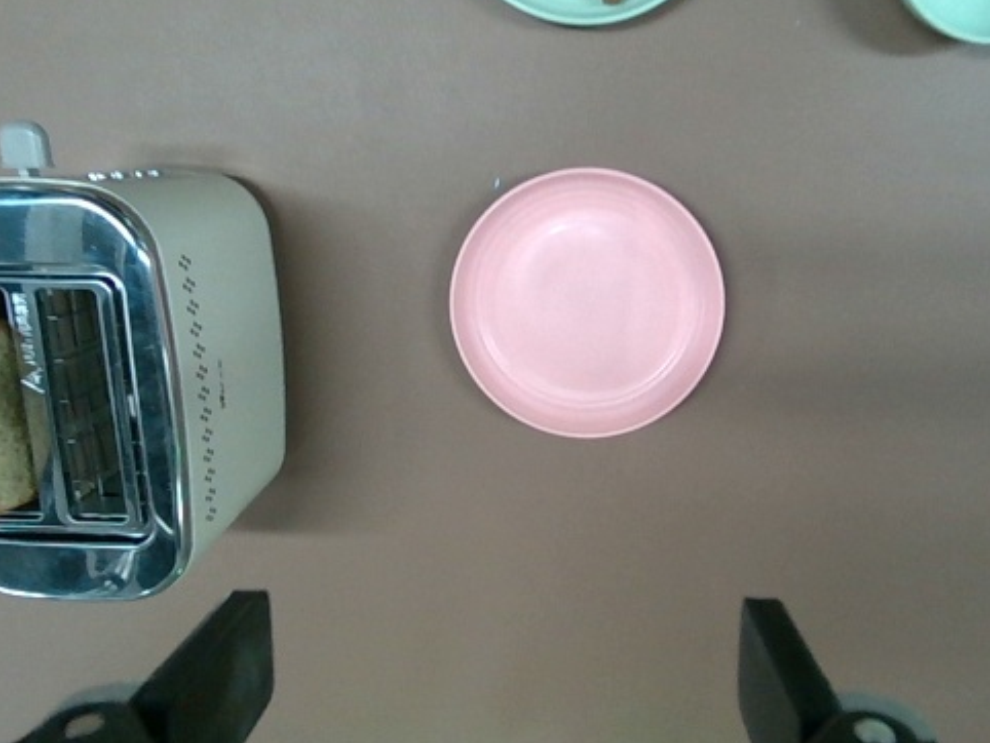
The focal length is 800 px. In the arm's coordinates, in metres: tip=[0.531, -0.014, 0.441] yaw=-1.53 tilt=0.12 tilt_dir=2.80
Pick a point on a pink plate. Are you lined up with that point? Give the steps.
Pink plate: pixel (588, 282)
Going straight down, the gripper lands at: (570, 305)
Gap right in the picture ≈ 0.014 m
Gap up in the picture ≈ 0.017 m
Picture right, in the arm's axes = (cos(yaw), sin(yaw)) = (cos(-1.53), sin(-1.53)) = (0.041, -0.999)
Picture up, in the arm's axes = (-sin(yaw), cos(yaw)) = (0.999, 0.041)
Move = gap right · picture right + gap up · picture up = 0.014 · (0.041, -0.999) + 0.017 · (0.999, 0.041) = (0.018, -0.013) m
New position = tip + move = (0.531, -0.014) + (0.018, -0.013) = (0.549, -0.027) m
Length of the move = √(0.018² + (-0.013)²) = 0.022 m
Lined up (within 0.02 m)? 0.022 ≥ 0.02, so no
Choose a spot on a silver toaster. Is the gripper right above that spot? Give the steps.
Silver toaster: pixel (132, 280)
Going straight down, the gripper lands at: (570, 305)
Gap right in the picture ≈ -0.232 m
Gap up in the picture ≈ 0.044 m
Picture right, in the arm's axes = (cos(yaw), sin(yaw)) = (cos(-1.53), sin(-1.53)) = (0.041, -0.999)
Picture up, in the arm's axes = (-sin(yaw), cos(yaw)) = (0.999, 0.041)
Move = gap right · picture right + gap up · picture up = -0.232 · (0.041, -0.999) + 0.044 · (0.999, 0.041) = (0.034, 0.234) m
New position = tip + move = (0.531, -0.014) + (0.034, 0.234) = (0.565, 0.220) m
Length of the move = √(0.034² + 0.234²) = 0.236 m
Lined up (within 0.02 m)? 0.236 ≥ 0.02, so no
